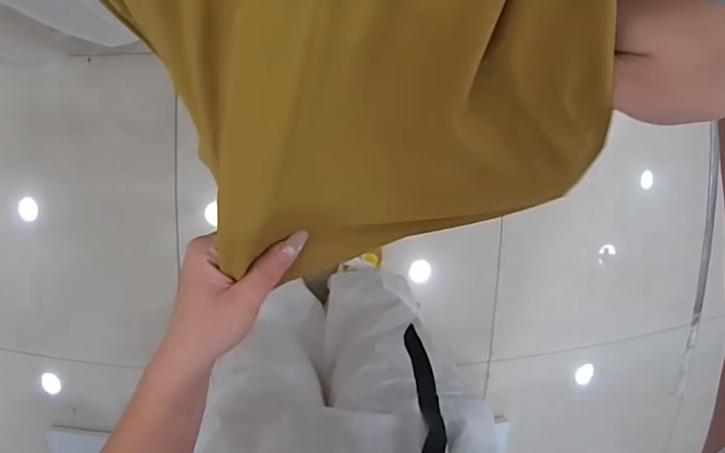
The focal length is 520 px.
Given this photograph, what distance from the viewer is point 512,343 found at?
4.468 ft

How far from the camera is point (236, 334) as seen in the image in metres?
0.33

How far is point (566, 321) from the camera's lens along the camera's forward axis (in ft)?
4.44

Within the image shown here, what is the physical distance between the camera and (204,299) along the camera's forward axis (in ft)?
1.04

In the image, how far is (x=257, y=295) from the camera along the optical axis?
12.74 inches

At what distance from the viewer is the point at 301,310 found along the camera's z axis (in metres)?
1.00

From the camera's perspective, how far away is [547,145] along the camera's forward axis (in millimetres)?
219

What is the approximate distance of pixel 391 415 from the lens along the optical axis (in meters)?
0.55

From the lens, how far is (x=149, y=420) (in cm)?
32.2
